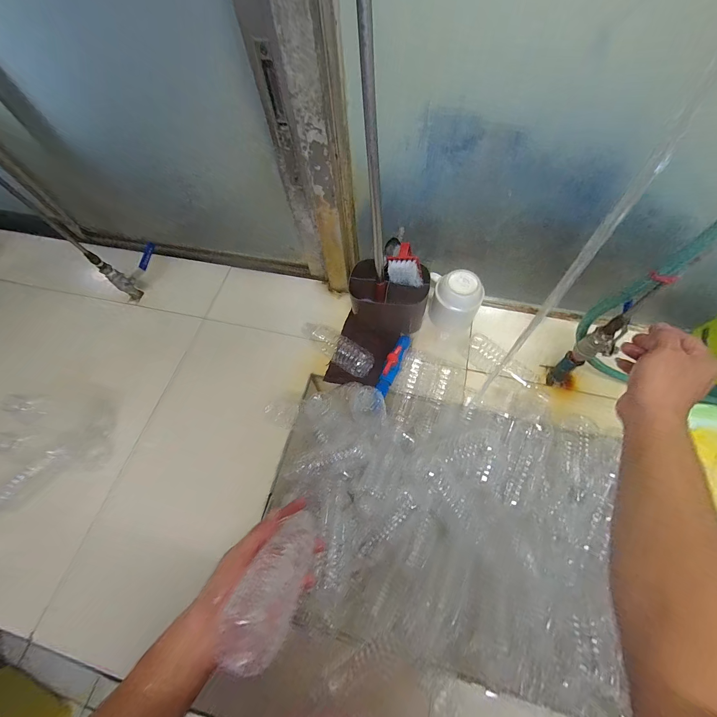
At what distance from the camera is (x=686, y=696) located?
0.699 ft

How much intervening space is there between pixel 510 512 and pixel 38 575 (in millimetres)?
1319

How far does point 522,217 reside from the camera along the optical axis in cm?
50.7

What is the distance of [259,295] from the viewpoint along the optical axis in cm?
75.8

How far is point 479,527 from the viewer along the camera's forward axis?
491 mm

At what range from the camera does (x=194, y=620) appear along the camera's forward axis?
0.306 metres

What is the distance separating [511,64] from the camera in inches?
14.25

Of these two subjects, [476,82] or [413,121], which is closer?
[476,82]

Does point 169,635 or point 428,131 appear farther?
point 428,131

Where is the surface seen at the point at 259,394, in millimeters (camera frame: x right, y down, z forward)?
(-242, 88, 753)

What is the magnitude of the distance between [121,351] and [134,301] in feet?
0.435

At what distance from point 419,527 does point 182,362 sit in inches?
23.17

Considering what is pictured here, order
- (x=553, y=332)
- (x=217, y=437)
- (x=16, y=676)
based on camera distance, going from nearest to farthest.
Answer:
(x=553, y=332), (x=217, y=437), (x=16, y=676)

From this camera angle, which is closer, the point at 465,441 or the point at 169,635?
the point at 169,635

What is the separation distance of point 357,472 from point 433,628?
248 millimetres

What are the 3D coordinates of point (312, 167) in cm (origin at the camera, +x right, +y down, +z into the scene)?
(-7.1, -29.1, 46.8)

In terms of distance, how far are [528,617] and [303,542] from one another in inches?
13.30

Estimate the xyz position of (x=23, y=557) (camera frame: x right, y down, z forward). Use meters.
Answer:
(-0.938, 0.558, 0.859)

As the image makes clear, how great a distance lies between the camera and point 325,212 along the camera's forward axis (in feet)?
1.783

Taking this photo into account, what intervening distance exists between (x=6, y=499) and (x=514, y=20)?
105.8cm

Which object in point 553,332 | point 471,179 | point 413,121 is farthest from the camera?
point 553,332

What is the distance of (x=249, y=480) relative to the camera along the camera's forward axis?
31.39 inches

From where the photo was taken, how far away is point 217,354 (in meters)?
0.713
